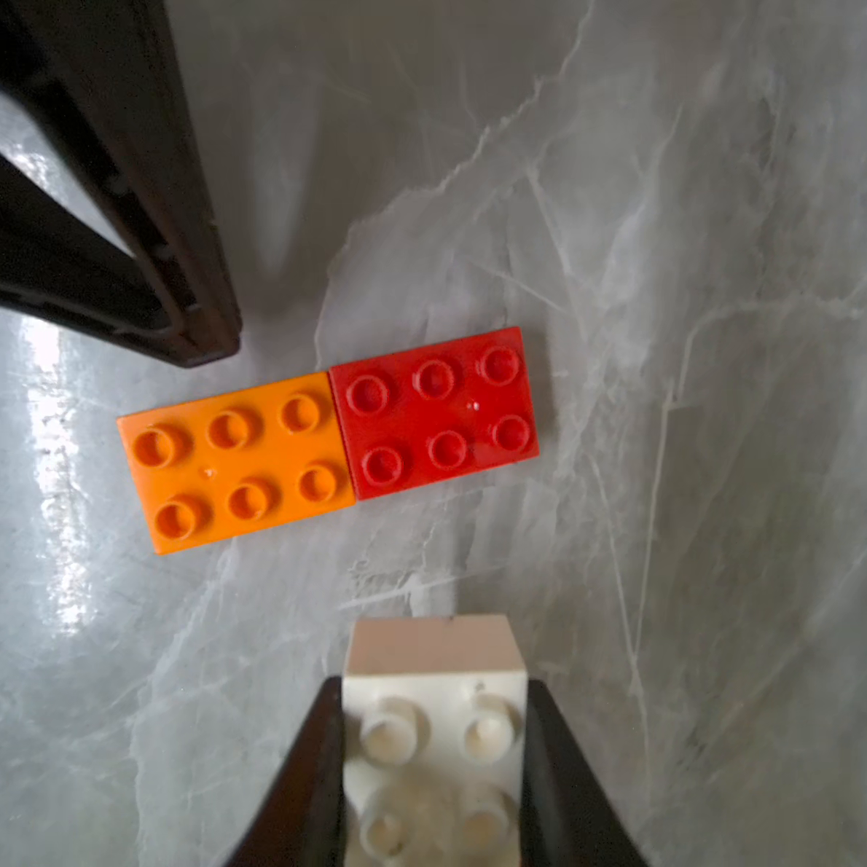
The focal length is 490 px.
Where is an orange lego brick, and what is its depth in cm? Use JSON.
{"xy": [240, 464], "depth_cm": 11.5}
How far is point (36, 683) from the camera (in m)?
0.13
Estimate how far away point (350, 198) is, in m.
0.13
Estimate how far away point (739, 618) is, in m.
0.17
